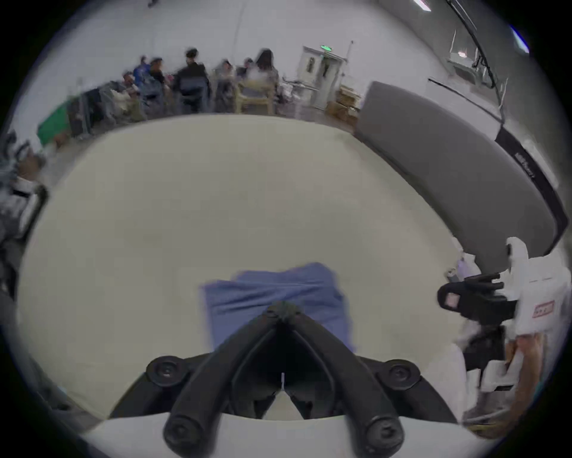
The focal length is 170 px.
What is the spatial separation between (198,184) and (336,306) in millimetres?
467

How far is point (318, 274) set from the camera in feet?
1.068

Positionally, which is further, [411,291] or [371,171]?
[371,171]

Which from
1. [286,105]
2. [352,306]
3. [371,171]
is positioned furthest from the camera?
[286,105]

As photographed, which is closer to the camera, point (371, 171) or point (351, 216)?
point (351, 216)

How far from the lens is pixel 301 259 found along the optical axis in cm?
34.4

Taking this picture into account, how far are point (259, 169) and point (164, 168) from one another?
337 millimetres

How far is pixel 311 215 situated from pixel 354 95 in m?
6.392

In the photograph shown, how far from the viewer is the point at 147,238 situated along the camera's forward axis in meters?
0.296

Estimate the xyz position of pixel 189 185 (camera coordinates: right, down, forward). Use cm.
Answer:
(-28.0, -12.7, 42.7)

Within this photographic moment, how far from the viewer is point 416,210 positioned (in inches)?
23.78

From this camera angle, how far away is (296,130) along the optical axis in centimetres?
94.0

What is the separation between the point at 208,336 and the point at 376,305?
0.322 m

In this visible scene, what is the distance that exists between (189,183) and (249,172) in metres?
0.191

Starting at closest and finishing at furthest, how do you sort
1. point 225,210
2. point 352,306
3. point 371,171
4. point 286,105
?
point 352,306 < point 225,210 < point 371,171 < point 286,105

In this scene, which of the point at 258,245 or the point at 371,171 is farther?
the point at 371,171

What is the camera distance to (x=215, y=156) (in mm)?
555

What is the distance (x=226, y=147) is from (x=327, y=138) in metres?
0.653

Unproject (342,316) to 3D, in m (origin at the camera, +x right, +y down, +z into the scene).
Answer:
(0.103, 0.160, 0.275)

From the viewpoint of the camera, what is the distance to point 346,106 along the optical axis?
4.425m

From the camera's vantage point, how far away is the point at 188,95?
70.11 inches

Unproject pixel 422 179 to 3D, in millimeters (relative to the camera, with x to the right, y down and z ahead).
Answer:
(746, -278, 704)

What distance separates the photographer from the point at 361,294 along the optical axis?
0.311 metres
